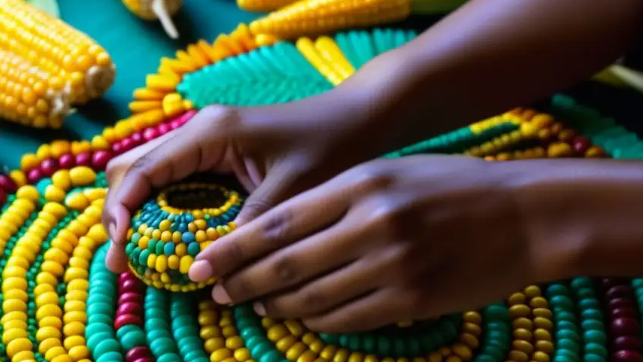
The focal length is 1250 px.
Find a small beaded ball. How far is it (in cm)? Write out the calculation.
Pixel: (178, 233)
Edges: (138, 277), (224, 187)
Size in the image = sqrt((224 - 138)**2 + (277 - 187)**2) = 124 px
True size ~ 6.2 cm
Distance = focal length * true size / size in the image = 1250 * 6.2 / 124 = 62.5 cm
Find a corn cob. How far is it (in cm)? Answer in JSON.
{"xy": [33, 39], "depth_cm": 79.5}
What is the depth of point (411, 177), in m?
0.595
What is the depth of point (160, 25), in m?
0.875
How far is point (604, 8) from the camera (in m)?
0.692
